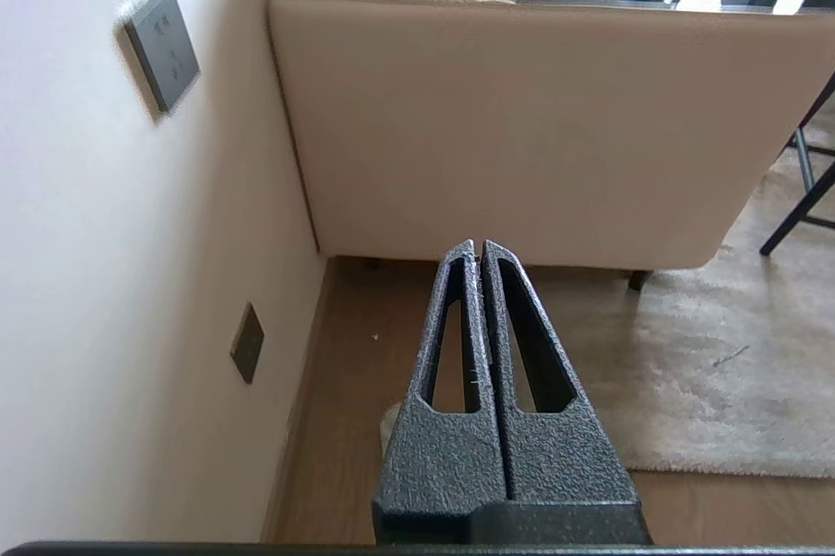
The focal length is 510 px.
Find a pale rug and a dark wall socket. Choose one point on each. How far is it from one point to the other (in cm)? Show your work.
Pale rug: at (752, 367), depth ≈ 109.7 cm
Dark wall socket: at (247, 346), depth ≈ 67.6 cm
Gap across the image ≈ 95.1 cm
Depth gap = 109.7 − 67.6 = 42.1 cm
Straight-line distance = √(gap across the image² + depth gap²) = √(95.1² + 42.1²) = 104.0 cm
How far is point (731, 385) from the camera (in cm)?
106.8
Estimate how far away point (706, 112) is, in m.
0.79
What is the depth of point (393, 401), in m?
1.03
